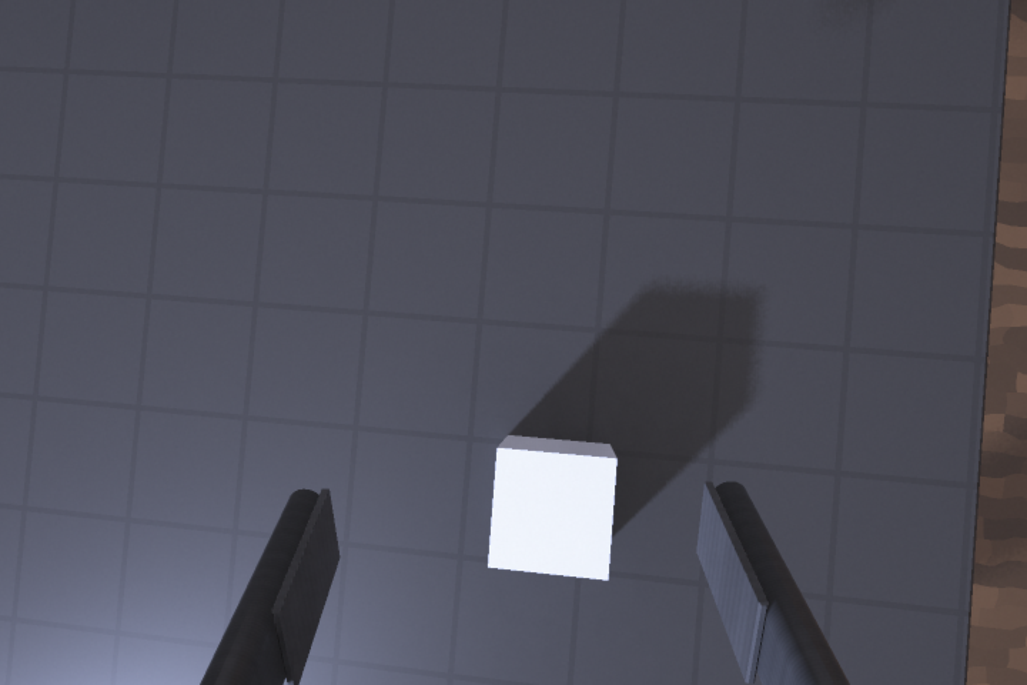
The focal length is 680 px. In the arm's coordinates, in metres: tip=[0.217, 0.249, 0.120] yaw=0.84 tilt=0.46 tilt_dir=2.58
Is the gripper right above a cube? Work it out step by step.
Cube: pixel (552, 507)
Going straight down, the gripper lands at: (533, 470)
Gap right in the image: about 0.006 m
Gap up in the image: about -0.011 m
Image right, in the arm's axes = (cos(yaw), sin(yaw)) = (cos(0.84), sin(0.84)) = (0.667, 0.745)
Image up, in the arm's axes = (-sin(yaw), cos(yaw)) = (-0.745, 0.667)
Move = gap right * image right + gap up * image up = 0.006 * (0.667, 0.745) + (-0.011) * (-0.745, 0.667) = (0.012, -0.003) m
New position = tip + move = (0.217, 0.249) + (0.012, -0.003) = (0.229, 0.246) m
Length of the move = sqrt(0.012^2 + (-0.003)^2) = 0.012 m
Lined up (within 0.02 m)? 0.012 < 0.02, so yes
